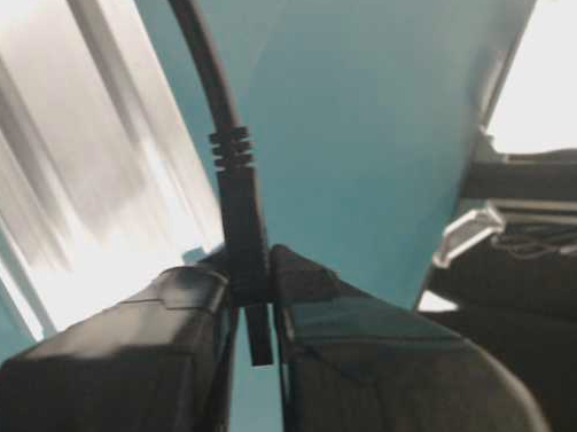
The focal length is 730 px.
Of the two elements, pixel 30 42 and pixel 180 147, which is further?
pixel 180 147

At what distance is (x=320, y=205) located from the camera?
280mm

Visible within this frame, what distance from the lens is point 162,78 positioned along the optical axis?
7.46 inches

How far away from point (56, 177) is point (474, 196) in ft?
0.729

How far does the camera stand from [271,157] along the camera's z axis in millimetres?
259

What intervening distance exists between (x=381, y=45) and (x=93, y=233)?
16.3cm

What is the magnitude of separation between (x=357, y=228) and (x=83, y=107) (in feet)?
0.480

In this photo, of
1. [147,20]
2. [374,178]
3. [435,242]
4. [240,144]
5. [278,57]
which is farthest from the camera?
[435,242]

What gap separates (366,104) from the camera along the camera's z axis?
29.4cm

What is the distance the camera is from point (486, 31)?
0.352m

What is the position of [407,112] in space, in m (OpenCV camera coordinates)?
(0.051, -0.044, 0.314)

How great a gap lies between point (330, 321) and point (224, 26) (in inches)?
6.61

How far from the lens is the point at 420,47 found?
316mm

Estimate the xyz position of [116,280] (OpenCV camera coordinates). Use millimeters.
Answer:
(-44, 16, 185)

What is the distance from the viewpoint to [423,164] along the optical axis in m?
0.325

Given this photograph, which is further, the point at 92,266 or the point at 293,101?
the point at 293,101

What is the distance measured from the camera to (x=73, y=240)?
176 mm

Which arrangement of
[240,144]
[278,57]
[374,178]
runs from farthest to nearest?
[374,178] → [278,57] → [240,144]

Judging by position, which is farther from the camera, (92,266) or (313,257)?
(313,257)

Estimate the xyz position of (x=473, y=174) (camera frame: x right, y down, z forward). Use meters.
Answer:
(0.087, -0.019, 0.346)

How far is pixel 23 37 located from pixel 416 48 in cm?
19.2

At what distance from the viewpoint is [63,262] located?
0.174 meters

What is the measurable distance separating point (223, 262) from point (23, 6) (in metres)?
0.074
